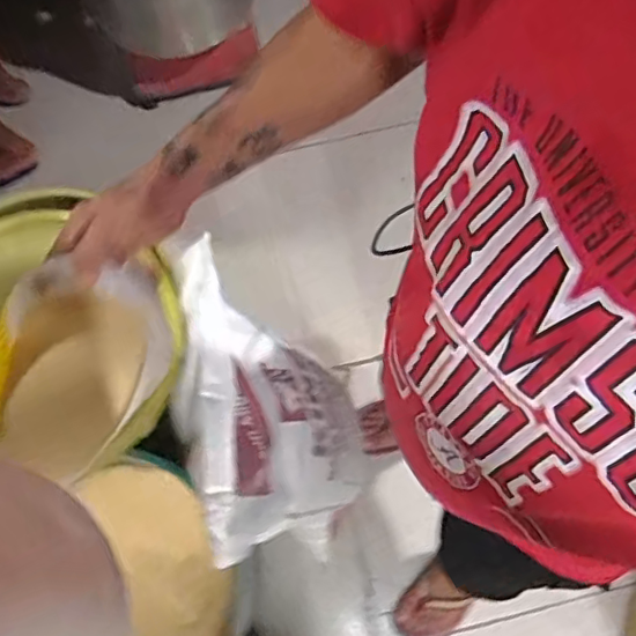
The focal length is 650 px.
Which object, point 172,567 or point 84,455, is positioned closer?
point 84,455

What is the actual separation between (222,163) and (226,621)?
749 mm

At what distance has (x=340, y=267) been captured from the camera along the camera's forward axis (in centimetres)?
154.3

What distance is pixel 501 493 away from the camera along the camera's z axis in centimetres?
42.0

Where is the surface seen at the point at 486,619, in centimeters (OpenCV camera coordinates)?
(33.8, 60.5, 131.1)

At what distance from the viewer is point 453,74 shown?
33.0cm

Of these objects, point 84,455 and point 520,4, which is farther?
point 84,455

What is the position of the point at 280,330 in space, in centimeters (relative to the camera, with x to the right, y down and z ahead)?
(-8.4, 2.7, 145.9)

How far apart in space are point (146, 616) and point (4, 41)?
1.40 metres

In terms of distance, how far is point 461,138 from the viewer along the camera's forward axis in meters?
0.35

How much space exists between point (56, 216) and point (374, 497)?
843 millimetres

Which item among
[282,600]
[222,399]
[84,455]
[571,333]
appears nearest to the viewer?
[571,333]

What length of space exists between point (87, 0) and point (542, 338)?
133.3 cm

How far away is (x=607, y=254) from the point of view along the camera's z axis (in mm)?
265

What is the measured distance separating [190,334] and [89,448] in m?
0.39

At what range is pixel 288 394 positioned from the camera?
1043 millimetres

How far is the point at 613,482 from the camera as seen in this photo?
32.6cm

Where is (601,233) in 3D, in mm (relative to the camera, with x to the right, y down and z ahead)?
(116, -35, 267)

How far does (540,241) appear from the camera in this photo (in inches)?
11.66

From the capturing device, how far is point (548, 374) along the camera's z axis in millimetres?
323

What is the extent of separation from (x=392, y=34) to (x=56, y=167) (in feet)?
4.89

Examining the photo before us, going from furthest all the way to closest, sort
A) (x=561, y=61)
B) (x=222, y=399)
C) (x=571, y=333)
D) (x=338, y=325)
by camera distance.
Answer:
(x=338, y=325) → (x=222, y=399) → (x=571, y=333) → (x=561, y=61)

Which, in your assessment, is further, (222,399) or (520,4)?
(222,399)
